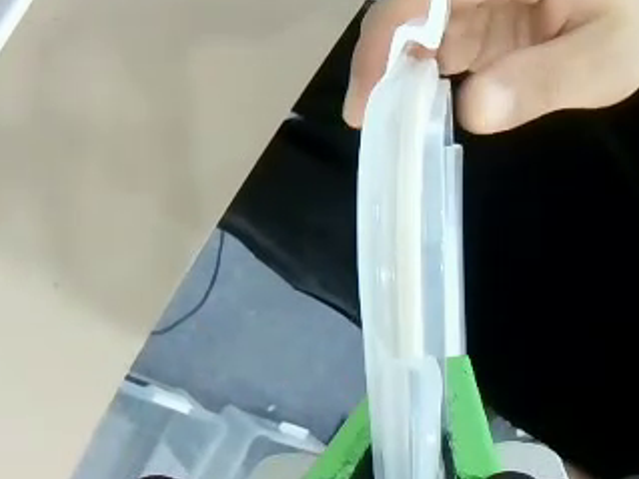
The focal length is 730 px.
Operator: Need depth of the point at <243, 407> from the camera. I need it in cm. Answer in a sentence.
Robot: The distance from the camera to the point at <243, 407> comes out to 186.0 cm.
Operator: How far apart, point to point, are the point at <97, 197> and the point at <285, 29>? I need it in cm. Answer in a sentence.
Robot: The point at <97, 197> and the point at <285, 29> are 20.1 cm apart.
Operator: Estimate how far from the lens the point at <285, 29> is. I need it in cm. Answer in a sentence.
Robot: From where the picture was taken, the point at <285, 29> is about 57.9 cm away.
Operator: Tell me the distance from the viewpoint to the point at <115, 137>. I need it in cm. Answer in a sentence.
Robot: Along the camera's viewing axis, the point at <115, 137> is 52.8 cm out.
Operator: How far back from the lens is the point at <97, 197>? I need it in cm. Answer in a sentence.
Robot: The point at <97, 197> has a depth from the camera of 53.6 cm.
